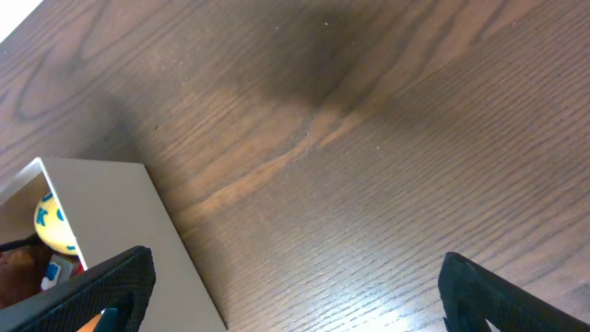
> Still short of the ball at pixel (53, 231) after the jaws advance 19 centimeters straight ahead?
nope
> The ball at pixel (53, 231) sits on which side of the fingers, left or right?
left
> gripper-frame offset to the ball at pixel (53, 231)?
17.9 centimeters left / 6.6 centimeters down / 10.8 centimeters forward
